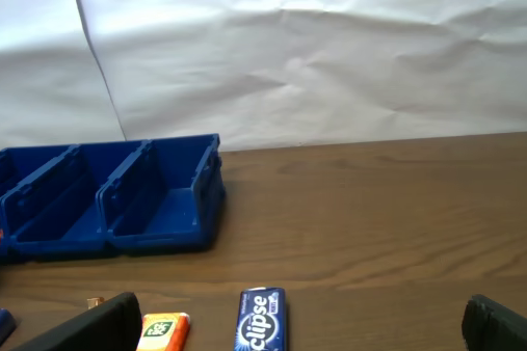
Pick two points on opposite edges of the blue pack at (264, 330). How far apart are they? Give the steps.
Actual size ≈ 3.9 cm
Endpoints: (236, 330), (286, 330)
Size in pixels = 286 - 236 = 50 px
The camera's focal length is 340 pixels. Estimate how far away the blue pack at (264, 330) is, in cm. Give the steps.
Distance from the camera = focal length * actual size / size in pixels = 340 * 3.9 / 50 = 26.5 cm
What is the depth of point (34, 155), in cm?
46.9
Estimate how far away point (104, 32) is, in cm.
50.7
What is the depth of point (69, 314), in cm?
31.5
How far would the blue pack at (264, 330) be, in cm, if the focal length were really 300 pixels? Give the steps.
Distance from the camera = focal length * actual size / size in pixels = 300 * 3.9 / 50 = 23.4 cm
